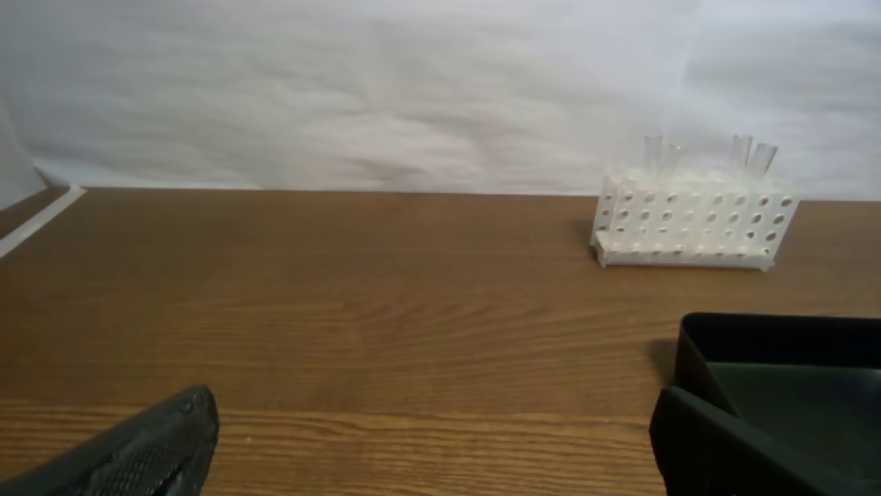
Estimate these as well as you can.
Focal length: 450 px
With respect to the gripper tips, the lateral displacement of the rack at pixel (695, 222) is 9.5 inches to the right.
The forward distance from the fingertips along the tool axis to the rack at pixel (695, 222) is 13.9 inches.
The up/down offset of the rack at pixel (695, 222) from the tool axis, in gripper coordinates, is 3.9 inches down.
